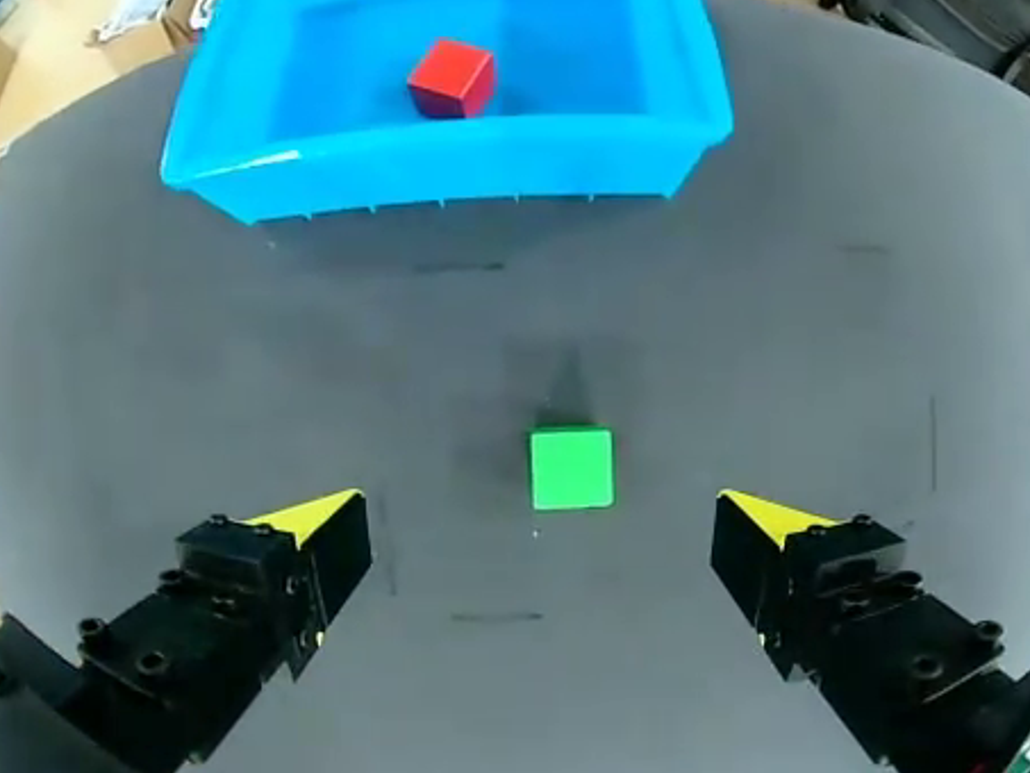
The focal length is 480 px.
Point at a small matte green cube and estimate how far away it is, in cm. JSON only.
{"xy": [571, 460], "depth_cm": 17.2}
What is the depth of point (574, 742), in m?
0.178
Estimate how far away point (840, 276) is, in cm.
21.9
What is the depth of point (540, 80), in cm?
22.2
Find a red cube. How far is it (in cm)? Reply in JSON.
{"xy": [449, 82], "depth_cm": 18.7}
